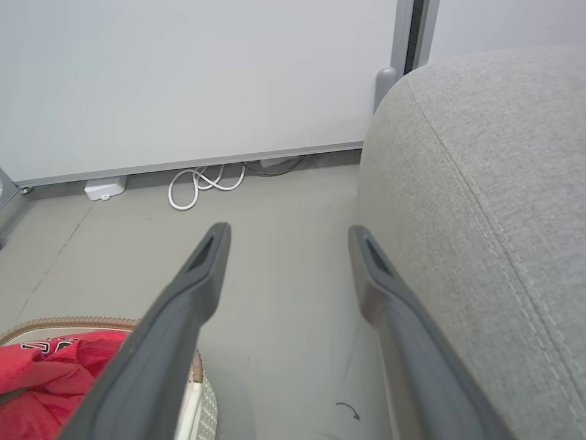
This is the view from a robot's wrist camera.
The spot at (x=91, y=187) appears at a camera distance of 29.8 in.
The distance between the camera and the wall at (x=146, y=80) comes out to 22.5 in.
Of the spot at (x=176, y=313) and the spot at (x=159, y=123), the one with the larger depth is the spot at (x=159, y=123).
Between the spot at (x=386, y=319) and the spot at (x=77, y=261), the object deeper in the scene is the spot at (x=77, y=261).
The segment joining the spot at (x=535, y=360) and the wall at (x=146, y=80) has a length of 26.8 in.
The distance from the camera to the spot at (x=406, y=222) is 9.3 in.
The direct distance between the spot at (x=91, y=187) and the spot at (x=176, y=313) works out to 33.5 in.
